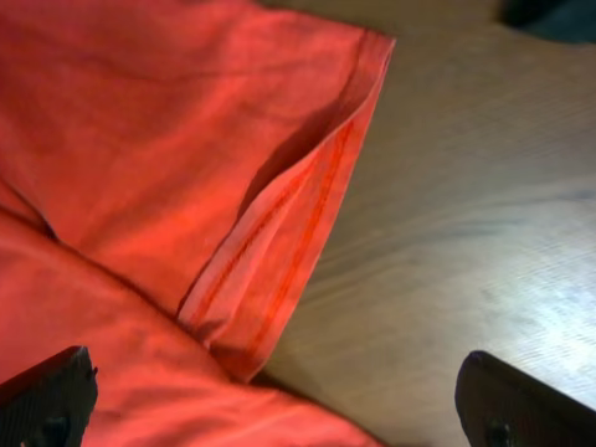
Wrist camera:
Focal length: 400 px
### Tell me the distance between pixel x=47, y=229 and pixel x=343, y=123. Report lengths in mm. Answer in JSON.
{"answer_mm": 187}

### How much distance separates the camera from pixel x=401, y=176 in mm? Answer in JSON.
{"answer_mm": 219}

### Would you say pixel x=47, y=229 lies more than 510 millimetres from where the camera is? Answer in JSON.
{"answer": false}

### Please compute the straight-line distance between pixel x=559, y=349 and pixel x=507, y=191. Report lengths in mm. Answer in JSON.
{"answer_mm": 101}

